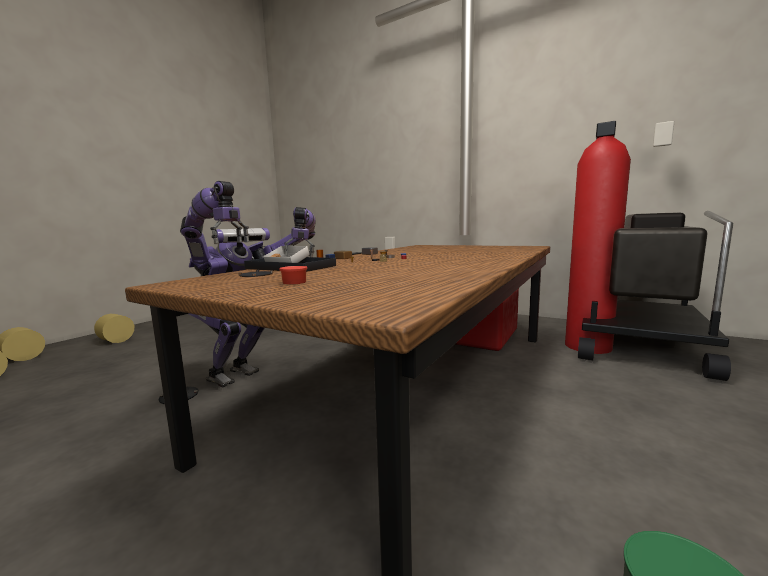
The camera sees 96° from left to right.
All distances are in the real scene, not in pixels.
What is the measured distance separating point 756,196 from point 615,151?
1422 millimetres

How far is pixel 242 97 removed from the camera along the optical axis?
4.889m

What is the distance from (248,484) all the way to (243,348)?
1.175 m

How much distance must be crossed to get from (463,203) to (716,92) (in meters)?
2.142

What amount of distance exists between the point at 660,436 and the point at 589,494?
2.106 feet

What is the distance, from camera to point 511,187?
146.74 inches

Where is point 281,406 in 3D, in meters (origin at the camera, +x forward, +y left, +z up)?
(2.042, 0.602, -0.696)

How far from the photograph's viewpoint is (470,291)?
110.4 cm

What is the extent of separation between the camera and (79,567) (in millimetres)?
1094

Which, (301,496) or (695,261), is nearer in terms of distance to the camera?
(301,496)

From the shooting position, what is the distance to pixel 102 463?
1.583 metres

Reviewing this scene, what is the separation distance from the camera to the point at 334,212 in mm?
5009

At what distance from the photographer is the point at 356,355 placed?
2.808 meters

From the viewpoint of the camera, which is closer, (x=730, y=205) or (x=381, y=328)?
(x=381, y=328)

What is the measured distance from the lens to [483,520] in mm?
1225

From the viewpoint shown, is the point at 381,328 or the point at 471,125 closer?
the point at 381,328

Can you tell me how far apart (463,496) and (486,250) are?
174.8 centimetres

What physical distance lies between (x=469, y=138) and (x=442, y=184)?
0.720 metres

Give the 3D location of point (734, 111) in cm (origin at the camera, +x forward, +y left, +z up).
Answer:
(277.7, -279.8, 140.9)

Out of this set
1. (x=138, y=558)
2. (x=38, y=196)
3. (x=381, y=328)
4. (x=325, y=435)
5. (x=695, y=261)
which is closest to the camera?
(x=381, y=328)

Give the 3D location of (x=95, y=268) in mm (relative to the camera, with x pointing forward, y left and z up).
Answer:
(3587, 2975, 201)

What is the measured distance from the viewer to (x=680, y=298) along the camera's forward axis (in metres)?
2.312

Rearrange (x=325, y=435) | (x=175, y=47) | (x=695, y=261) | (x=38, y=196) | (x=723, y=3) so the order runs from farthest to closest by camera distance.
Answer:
1. (x=175, y=47)
2. (x=38, y=196)
3. (x=723, y=3)
4. (x=695, y=261)
5. (x=325, y=435)
